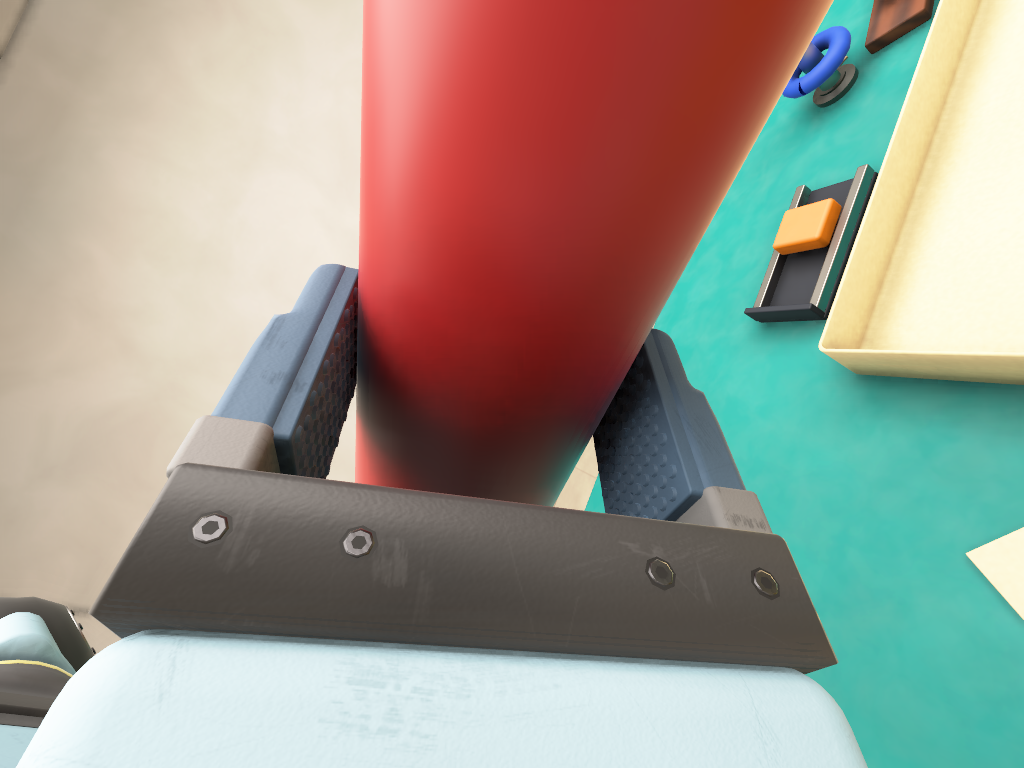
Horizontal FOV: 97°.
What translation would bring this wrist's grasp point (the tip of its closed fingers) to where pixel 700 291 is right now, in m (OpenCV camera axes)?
(0.312, -0.141, 0.606)

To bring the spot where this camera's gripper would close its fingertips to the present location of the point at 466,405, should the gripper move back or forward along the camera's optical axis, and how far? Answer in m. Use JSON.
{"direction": "back", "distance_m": 0.035}

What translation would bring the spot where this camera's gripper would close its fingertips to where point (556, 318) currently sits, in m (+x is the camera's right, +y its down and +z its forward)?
(0.014, -0.002, -0.050)

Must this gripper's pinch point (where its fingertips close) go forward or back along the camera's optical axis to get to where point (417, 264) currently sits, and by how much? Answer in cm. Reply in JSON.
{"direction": "back", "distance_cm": 5.1}

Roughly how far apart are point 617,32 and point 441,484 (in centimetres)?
9.6

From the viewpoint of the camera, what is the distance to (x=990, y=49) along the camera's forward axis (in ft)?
1.56

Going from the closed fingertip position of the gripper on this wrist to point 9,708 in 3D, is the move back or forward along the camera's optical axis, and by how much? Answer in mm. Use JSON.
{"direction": "forward", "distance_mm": 23}

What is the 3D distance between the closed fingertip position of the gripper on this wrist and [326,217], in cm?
232.0

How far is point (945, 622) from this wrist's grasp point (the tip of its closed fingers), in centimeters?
45.1

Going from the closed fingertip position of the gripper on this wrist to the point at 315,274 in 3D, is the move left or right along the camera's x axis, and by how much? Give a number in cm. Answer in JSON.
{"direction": "left", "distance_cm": 4.0}

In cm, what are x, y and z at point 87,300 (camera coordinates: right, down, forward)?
(-172.1, -33.9, 183.8)

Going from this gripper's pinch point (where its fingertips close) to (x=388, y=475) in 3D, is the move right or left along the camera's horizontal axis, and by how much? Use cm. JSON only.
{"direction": "left", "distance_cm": 2.8}

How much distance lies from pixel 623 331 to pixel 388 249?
0.156ft

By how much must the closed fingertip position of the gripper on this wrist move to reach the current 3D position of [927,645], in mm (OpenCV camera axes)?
(332, 215, 225)

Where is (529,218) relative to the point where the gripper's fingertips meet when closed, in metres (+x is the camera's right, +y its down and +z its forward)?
(0.008, -0.015, -0.063)

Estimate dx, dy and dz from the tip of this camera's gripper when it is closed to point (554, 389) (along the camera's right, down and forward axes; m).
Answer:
(0.015, 0.011, -0.037)

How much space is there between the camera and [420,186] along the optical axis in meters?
0.07

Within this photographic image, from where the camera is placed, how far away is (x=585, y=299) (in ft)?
0.26

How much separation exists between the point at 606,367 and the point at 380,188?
0.182 feet

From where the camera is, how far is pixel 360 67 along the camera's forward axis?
213.5 centimetres
